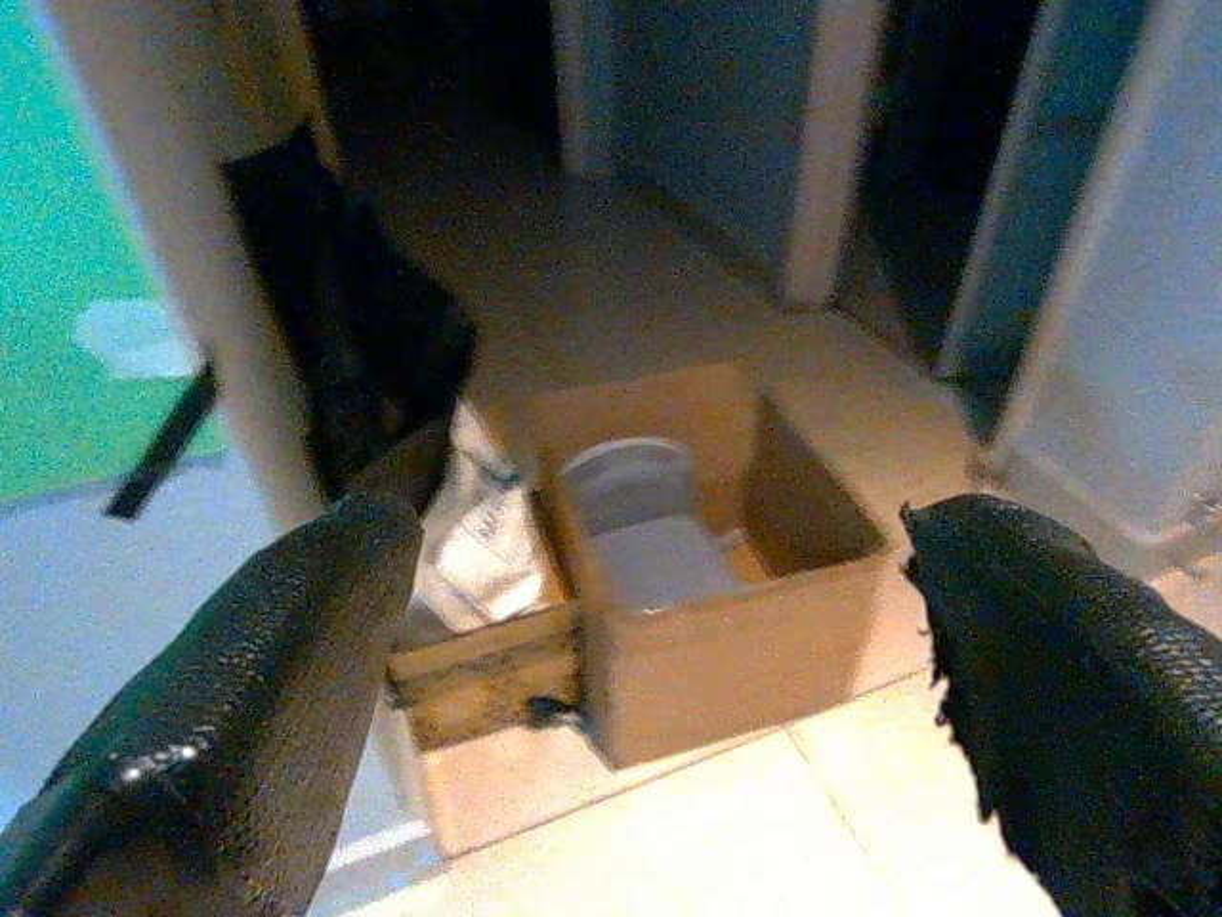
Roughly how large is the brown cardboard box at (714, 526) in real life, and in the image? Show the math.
Real size ≈ 43.8 cm
Opposite edges: (683, 370), (756, 728)
Apparent size = √((756 - 683)² + (728 - 370)²) = 365 px
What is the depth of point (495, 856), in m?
0.804
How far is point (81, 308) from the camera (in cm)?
37.5
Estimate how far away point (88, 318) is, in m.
0.378
